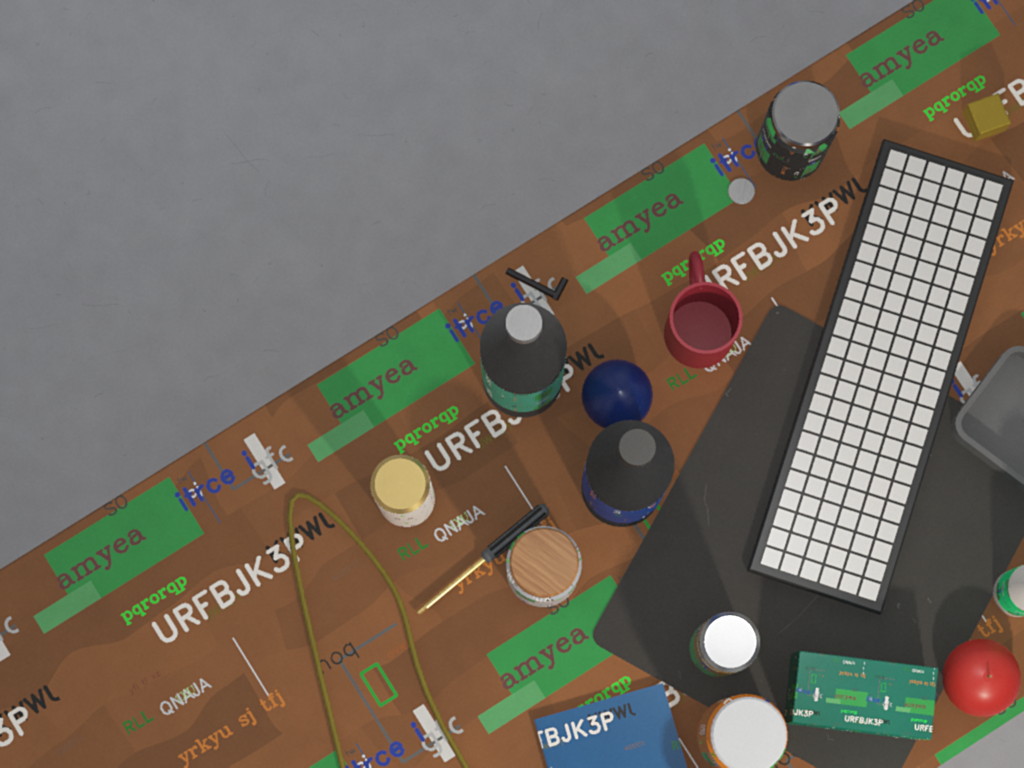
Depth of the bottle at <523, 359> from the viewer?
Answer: About 2.09 m.
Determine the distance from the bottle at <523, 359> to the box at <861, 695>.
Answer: I get 0.44 m.
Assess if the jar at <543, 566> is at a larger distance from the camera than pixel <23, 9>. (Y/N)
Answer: N.
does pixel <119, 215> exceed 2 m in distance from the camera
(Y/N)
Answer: Y.
